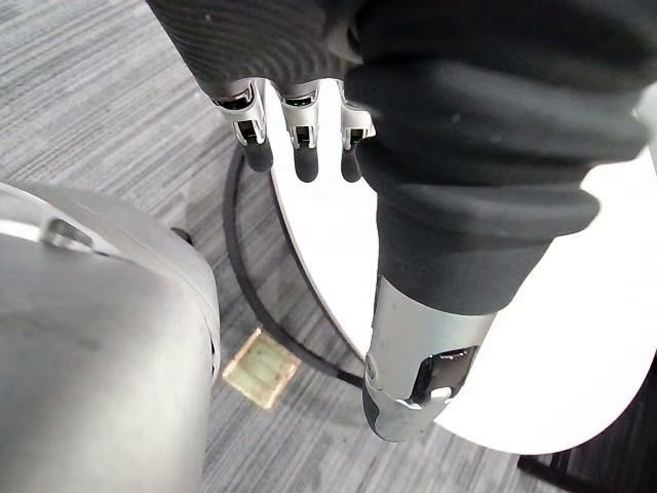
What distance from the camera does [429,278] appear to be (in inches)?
2.80

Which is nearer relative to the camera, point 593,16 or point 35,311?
point 593,16

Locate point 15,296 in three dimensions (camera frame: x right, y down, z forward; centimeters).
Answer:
(-9.9, 1.2, 9.4)

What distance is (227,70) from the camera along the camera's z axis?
0.284 ft

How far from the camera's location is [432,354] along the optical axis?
8.4cm

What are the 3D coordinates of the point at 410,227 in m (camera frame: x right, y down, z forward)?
(0.015, -0.006, 0.066)

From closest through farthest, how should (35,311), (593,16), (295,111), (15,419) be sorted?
1. (593,16)
2. (15,419)
3. (35,311)
4. (295,111)

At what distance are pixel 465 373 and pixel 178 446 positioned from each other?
0.281ft

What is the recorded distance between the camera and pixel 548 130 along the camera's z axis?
5.0 cm

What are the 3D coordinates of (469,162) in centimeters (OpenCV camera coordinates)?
(2.3, -1.6, 5.4)

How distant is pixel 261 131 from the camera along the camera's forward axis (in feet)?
0.498

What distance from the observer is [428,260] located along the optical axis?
68 millimetres

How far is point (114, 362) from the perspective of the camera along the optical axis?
8.9 cm

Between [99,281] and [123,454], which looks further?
[99,281]

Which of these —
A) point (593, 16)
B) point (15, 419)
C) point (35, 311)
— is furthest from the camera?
point (35, 311)

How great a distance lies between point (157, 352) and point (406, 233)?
0.291 ft

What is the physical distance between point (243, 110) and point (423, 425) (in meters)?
0.136

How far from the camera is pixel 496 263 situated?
67 mm

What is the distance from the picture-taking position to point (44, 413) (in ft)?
0.230

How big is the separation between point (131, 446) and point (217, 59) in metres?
0.102

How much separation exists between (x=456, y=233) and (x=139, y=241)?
0.144 meters

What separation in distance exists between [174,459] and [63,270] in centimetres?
7.9
